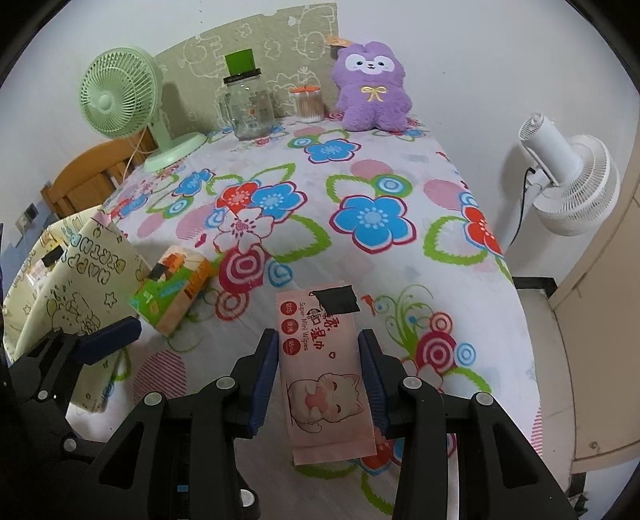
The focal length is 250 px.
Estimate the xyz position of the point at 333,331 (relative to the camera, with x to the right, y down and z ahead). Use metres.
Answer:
(0.007, 0.028, 0.118)

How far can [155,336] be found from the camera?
0.171 metres

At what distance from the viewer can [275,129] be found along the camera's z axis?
43.7 cm

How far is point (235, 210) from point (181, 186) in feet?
0.534

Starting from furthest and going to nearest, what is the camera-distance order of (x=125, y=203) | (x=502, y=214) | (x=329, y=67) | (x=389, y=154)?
(x=502, y=214)
(x=329, y=67)
(x=125, y=203)
(x=389, y=154)

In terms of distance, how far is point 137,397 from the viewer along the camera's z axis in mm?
137

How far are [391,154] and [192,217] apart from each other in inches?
10.97

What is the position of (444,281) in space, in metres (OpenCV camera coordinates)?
(0.097, 0.005, 0.172)

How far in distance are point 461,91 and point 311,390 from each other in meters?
0.637

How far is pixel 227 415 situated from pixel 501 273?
21.7 centimetres

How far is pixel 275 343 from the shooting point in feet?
0.365

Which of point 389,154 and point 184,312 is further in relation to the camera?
point 389,154

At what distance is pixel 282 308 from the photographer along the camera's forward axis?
128 mm

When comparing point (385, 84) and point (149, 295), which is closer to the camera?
point (149, 295)

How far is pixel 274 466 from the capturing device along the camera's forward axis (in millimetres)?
108

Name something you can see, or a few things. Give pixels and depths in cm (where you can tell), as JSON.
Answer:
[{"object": "flowered tablecloth", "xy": [360, 191], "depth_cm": 25.4}, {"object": "white floor fan", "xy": [568, 175]}, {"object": "purple plush toy", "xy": [372, 87], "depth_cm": 32.5}]

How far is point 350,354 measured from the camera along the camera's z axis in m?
0.111

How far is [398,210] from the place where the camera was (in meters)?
0.229
